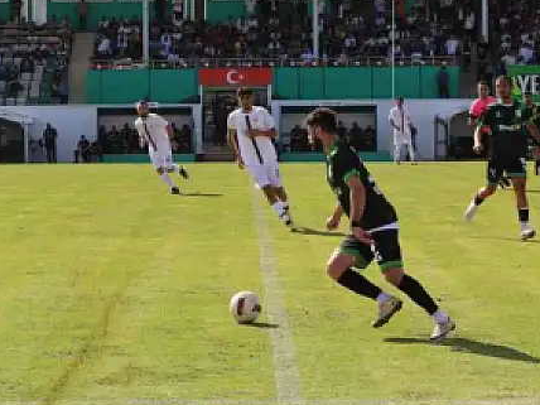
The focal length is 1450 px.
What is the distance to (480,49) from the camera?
62.9 meters

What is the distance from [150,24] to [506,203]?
4238 centimetres

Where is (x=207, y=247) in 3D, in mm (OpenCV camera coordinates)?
(-764, 554, 17690)

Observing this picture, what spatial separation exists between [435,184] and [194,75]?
91.8 ft

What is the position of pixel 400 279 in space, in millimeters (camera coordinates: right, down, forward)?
(986, 581, 11108)

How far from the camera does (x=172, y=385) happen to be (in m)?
9.07

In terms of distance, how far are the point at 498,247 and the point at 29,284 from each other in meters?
6.44

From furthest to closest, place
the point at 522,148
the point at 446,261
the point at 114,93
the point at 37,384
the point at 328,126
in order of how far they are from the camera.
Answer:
the point at 114,93 → the point at 522,148 → the point at 446,261 → the point at 328,126 → the point at 37,384

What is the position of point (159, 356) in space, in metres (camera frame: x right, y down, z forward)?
(-0.77, 1.07, 10.13)

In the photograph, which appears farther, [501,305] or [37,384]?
[501,305]

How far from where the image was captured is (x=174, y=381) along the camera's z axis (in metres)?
9.20

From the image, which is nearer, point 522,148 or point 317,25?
point 522,148

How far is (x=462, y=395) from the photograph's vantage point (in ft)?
29.0

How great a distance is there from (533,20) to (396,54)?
708cm

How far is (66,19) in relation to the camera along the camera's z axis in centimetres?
6761

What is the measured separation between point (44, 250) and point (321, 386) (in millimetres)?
8810

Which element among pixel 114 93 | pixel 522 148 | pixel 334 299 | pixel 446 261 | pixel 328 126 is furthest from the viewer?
pixel 114 93

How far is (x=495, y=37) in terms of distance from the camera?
64.2 meters

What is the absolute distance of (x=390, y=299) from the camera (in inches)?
442

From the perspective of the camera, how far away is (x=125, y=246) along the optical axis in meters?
17.8

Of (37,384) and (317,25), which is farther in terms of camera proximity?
(317,25)

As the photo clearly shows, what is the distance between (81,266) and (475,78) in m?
47.9

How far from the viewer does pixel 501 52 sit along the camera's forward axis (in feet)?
206
